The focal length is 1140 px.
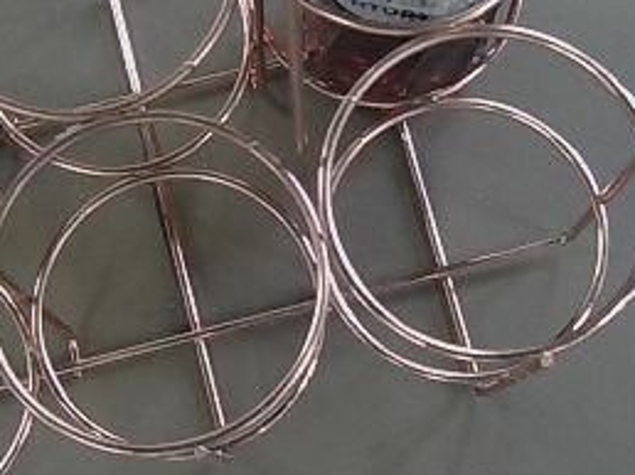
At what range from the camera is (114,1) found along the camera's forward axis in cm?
41.8

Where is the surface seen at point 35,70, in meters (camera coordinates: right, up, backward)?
(-0.101, 0.060, -0.414)

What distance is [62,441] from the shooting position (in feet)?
1.265

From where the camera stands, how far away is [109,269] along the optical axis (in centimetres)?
39.8

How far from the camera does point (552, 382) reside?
0.390m

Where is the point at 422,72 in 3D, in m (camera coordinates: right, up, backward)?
(0.032, 0.050, -0.348)

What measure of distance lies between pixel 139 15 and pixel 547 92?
15.0 centimetres

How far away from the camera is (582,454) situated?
38.5 cm

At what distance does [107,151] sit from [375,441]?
139 mm

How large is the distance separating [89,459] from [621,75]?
23.1 cm

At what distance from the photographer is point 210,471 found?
15.09 inches

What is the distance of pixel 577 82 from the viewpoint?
0.414 meters

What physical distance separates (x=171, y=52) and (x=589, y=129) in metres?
0.153

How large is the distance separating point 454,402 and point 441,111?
0.340 feet

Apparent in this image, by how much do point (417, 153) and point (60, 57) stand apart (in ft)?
0.437

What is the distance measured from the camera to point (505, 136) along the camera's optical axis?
1.344 feet

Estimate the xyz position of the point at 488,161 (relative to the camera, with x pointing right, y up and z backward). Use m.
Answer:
(0.061, 0.027, -0.408)

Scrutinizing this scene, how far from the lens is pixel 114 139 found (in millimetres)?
410
